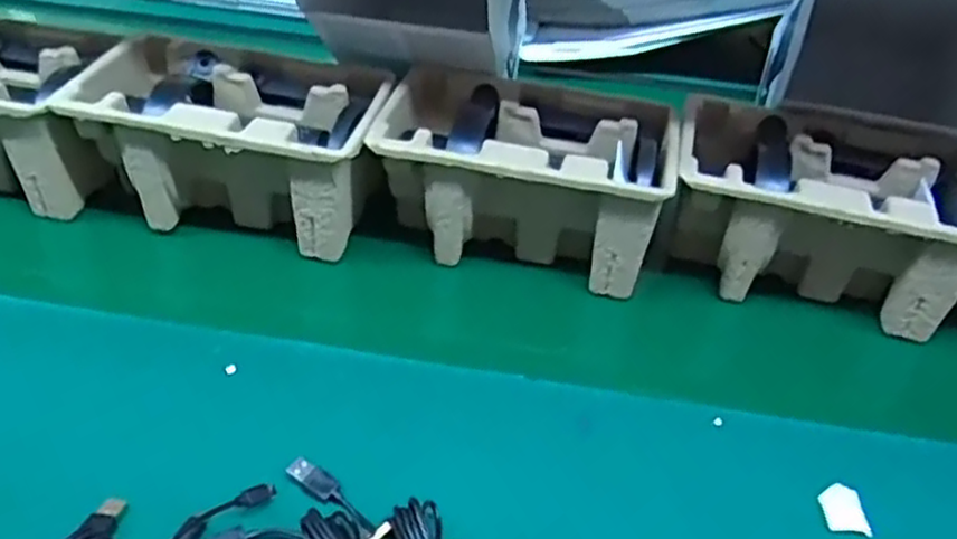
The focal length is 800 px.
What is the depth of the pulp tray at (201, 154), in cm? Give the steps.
Edge pixels: (53, 110), (378, 161)
Physical span ~ 26.6 cm
Apparent span = sqrt((378 - 53)**2 + (161 - 110)**2) = 329 px
Distance = focal length * physical span / apparent span = 800 * 26.6 / 329 = 64.7 cm
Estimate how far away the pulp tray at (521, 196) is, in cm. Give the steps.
Edge pixels: (365, 135), (675, 193)
Physical span ~ 25.3 cm
Apparent span = sqrt((675 - 365)**2 + (193 - 135)**2) = 315 px
Distance = focal length * physical span / apparent span = 800 * 25.3 / 315 = 64.3 cm
